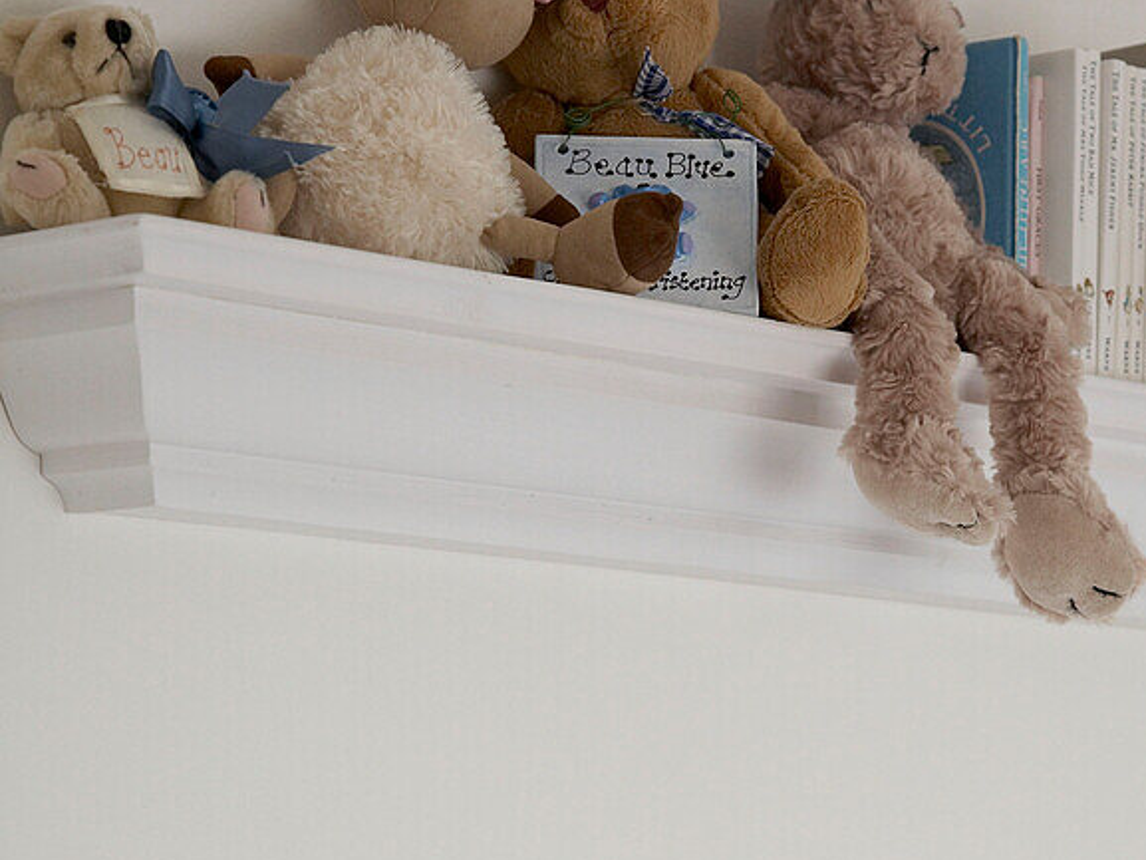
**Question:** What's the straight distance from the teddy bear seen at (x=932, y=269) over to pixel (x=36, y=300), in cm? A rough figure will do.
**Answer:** Straight line: 44 centimetres.

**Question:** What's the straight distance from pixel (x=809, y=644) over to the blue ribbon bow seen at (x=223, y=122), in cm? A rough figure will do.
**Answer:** Straight line: 46 centimetres.

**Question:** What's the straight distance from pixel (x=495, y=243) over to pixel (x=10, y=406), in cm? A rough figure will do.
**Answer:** Straight line: 23 centimetres.

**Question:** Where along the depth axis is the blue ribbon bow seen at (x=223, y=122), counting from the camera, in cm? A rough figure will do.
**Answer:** About 136 centimetres from the camera.

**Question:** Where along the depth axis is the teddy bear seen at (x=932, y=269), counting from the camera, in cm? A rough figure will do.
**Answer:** I'd estimate 153 centimetres.

